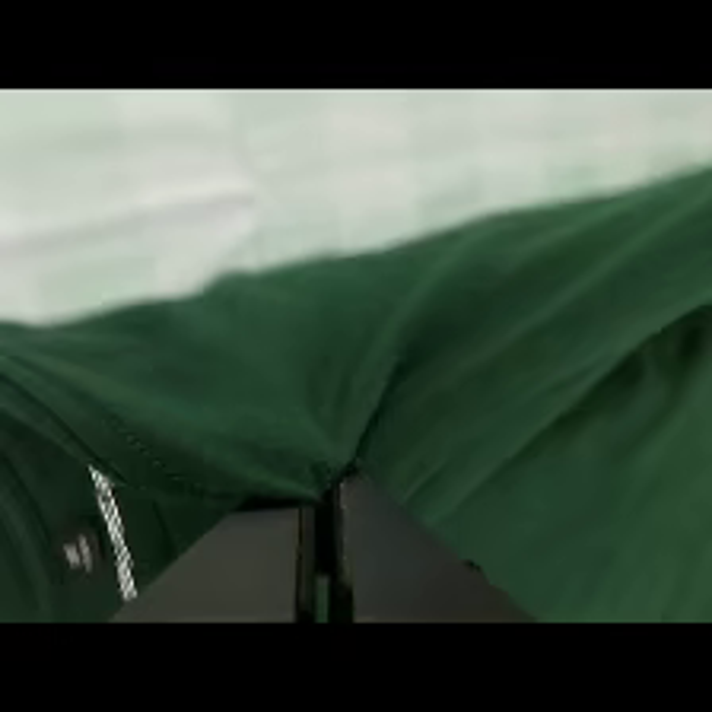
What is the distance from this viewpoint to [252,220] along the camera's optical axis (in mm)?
279

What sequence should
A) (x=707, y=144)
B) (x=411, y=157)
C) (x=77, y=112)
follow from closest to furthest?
(x=77, y=112) < (x=411, y=157) < (x=707, y=144)

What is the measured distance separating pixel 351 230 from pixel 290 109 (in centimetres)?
5.1

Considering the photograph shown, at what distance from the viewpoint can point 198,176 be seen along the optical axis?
264 millimetres

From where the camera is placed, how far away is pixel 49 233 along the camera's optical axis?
241 millimetres

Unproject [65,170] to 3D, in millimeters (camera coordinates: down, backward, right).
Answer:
(-63, -240, -84)

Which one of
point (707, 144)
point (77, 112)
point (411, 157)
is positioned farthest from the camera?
point (707, 144)

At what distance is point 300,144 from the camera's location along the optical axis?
0.28 meters

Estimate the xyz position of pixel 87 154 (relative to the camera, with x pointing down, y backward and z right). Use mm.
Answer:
(-68, -243, -78)

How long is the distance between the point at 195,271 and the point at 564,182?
190mm

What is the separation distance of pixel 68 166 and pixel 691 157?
32.5 cm

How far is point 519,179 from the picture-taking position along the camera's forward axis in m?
0.35

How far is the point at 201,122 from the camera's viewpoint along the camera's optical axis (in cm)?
26.2

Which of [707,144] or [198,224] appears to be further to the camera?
[707,144]

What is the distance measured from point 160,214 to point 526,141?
6.91 inches

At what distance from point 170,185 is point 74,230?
3.6cm

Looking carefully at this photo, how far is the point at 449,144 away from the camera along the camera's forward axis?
320 mm

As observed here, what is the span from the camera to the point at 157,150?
0.837 feet

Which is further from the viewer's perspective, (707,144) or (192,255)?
(707,144)

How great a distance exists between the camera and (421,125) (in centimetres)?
31.1

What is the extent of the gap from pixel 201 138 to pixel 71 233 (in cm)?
5.6

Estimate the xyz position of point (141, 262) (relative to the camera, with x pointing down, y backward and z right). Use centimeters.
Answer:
(-3.6, -25.9, -6.4)

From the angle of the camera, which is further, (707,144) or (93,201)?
(707,144)
